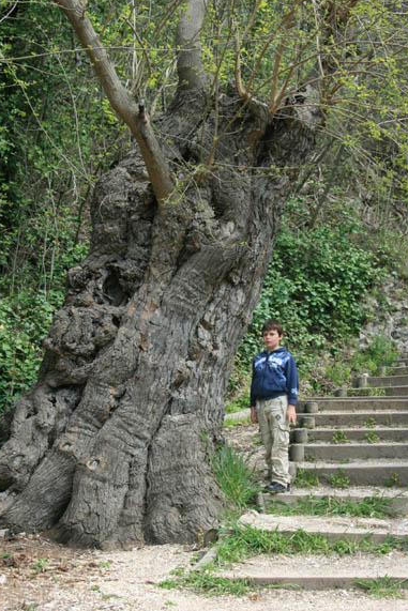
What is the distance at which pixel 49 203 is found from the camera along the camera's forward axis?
36.2 ft

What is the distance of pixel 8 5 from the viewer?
950 cm

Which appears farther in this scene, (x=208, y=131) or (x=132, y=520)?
(x=208, y=131)

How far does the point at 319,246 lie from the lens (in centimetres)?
1531

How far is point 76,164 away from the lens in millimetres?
10708

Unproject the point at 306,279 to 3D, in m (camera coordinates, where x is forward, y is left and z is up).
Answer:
(14.82, -2.44, 0.61)

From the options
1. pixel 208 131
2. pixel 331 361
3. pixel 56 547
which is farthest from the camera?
pixel 331 361

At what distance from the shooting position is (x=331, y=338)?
14.4 m

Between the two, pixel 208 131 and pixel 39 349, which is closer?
pixel 208 131

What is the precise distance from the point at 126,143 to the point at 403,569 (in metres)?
8.29

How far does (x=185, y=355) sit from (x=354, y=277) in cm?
998

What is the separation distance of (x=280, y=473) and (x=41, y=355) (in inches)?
158

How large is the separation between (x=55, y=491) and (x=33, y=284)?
18.9 ft

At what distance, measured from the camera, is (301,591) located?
4290mm

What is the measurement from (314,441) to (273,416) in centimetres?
201

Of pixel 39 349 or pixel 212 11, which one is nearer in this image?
pixel 212 11

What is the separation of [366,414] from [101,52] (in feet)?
18.1

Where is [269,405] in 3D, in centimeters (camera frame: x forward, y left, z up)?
(628, -66, -100)

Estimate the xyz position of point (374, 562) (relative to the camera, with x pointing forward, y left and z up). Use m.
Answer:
(4.77, -1.29, -1.95)

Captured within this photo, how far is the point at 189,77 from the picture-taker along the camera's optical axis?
707cm

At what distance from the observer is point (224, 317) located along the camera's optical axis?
6434 mm

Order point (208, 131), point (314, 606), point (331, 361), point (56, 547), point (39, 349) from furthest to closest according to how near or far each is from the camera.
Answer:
point (331, 361) → point (39, 349) → point (208, 131) → point (56, 547) → point (314, 606)

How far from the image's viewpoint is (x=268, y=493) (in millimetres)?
6129
